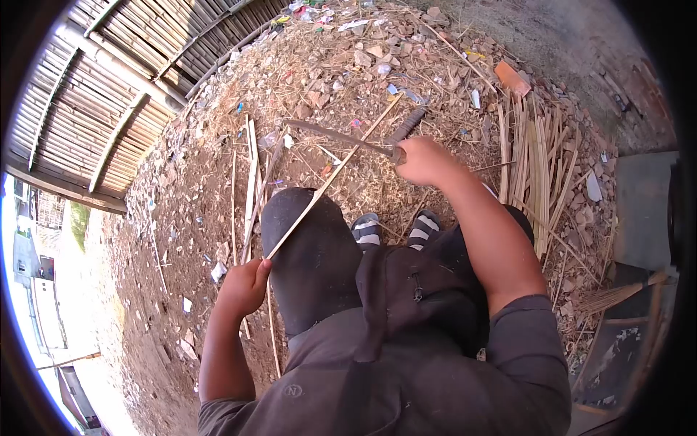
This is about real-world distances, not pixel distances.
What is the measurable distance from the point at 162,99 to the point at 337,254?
5.277 feet

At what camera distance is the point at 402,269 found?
1.025ft

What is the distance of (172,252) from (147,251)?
13.17 inches

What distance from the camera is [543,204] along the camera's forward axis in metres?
0.591

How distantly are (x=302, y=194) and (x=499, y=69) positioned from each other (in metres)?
1.048

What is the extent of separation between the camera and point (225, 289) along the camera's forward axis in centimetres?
31.8

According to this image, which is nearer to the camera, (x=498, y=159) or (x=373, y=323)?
(x=373, y=323)

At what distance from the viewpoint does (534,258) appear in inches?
8.98

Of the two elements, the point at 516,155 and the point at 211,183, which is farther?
the point at 211,183

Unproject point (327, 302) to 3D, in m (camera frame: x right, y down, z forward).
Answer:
(-0.034, 0.164, 0.397)

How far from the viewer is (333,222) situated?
431 mm

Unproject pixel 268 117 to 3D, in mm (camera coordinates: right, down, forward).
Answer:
(-383, -486, 994)

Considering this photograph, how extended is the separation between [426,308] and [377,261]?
0.116m

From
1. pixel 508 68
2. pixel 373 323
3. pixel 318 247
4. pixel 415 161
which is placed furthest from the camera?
pixel 508 68

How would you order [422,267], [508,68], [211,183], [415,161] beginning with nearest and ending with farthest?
[422,267] < [415,161] < [508,68] < [211,183]

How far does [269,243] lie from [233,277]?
0.099 meters

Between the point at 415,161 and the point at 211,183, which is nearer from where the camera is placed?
the point at 415,161

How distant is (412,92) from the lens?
848 mm

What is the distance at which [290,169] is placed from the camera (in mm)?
911

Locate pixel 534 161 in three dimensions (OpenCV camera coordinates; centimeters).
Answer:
(74.1, -21.1, 62.3)

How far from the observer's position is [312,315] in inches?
15.75

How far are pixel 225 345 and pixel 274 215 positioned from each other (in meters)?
0.259

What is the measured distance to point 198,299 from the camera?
0.896 meters
